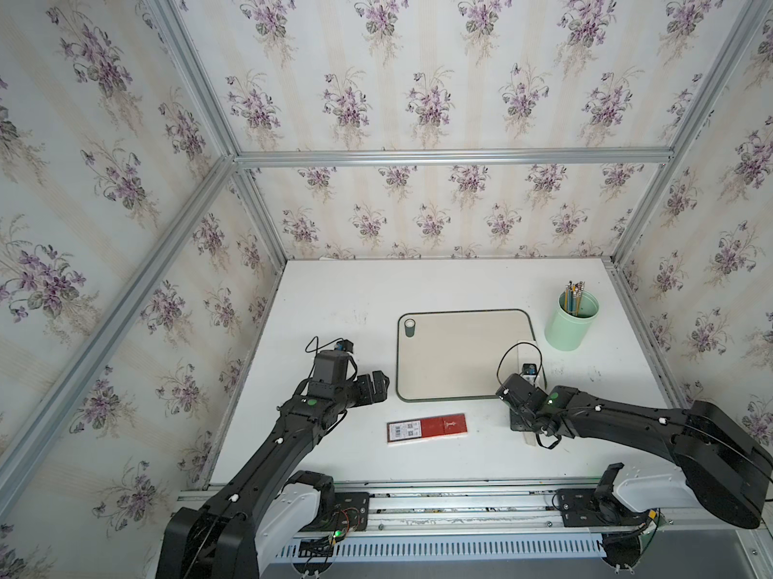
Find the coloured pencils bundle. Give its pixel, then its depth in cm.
(573, 291), 90.7 cm
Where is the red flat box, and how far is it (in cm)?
(436, 428), 84.8 cm
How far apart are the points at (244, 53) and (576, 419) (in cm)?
101.9
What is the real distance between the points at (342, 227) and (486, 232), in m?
0.486
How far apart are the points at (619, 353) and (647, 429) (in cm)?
56.0
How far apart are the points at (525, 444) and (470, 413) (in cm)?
14.7
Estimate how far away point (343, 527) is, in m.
0.719
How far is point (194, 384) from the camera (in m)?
0.833
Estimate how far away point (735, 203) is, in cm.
82.3
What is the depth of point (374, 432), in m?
0.861
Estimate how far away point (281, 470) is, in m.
0.494
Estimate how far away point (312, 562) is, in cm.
69.2
